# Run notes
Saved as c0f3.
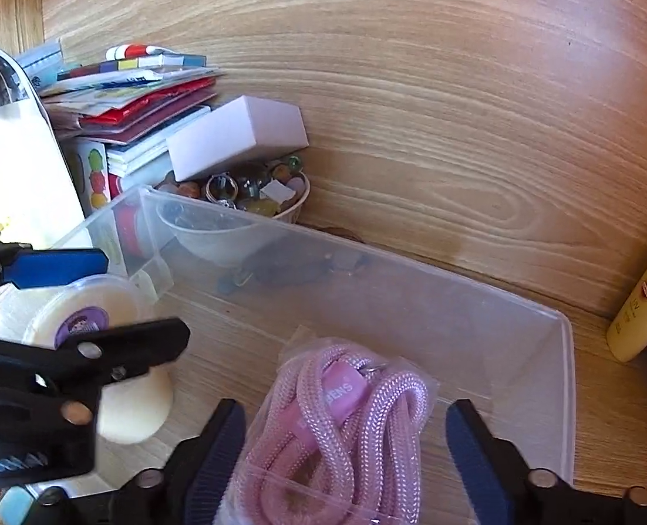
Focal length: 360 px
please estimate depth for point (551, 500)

2.2 in

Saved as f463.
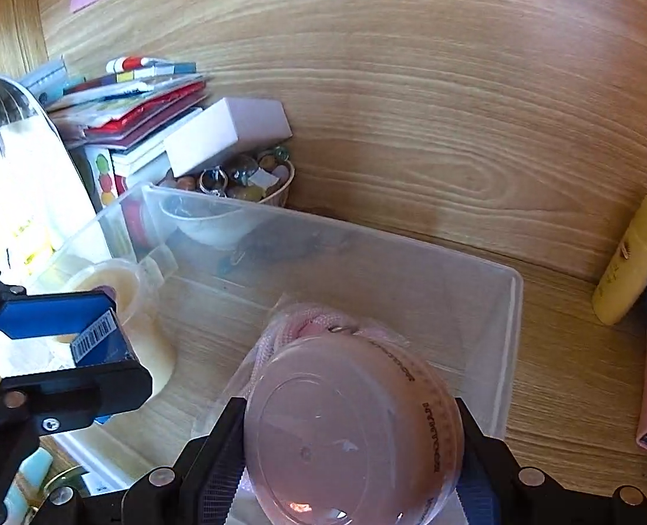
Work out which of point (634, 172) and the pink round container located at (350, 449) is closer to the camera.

the pink round container located at (350, 449)

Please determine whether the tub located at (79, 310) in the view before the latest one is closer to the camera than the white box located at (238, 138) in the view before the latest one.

yes

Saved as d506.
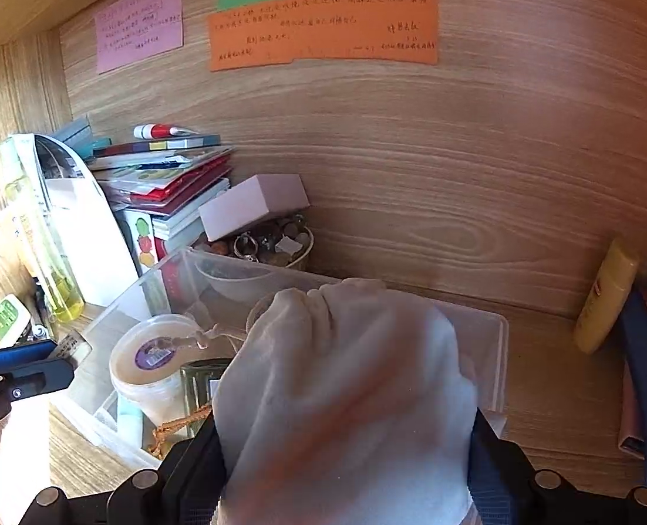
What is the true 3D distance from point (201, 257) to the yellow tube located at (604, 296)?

13.0 in

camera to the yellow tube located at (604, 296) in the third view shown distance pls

8.9 in

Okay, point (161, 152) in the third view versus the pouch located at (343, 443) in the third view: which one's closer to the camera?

the pouch located at (343, 443) in the third view

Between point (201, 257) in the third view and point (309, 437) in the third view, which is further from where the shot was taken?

point (201, 257) in the third view

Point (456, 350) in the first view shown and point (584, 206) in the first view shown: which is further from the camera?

point (584, 206) in the first view shown

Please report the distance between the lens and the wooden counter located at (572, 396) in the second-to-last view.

6.9 in

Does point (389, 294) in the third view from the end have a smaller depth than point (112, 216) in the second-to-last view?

yes

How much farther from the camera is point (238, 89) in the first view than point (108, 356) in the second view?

5.6 in

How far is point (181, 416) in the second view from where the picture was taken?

7.2 in

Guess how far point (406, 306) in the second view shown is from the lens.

7.8 in

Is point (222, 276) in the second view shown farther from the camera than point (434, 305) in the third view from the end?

yes

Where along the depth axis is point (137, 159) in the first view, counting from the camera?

8.4 in

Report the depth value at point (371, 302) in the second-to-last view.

8.2 in

